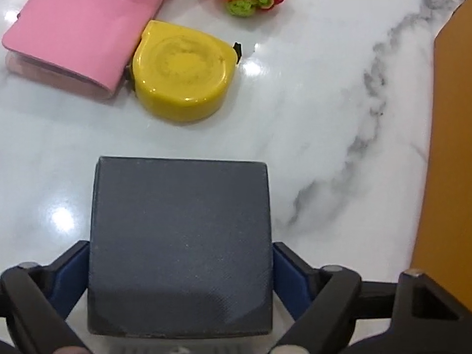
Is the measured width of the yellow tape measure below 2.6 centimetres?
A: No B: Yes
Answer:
A: No
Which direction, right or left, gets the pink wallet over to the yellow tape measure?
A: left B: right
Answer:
B: right
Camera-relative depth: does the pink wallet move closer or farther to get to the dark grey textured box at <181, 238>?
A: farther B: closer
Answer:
B: closer
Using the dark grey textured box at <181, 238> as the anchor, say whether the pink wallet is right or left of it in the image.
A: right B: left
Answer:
B: left
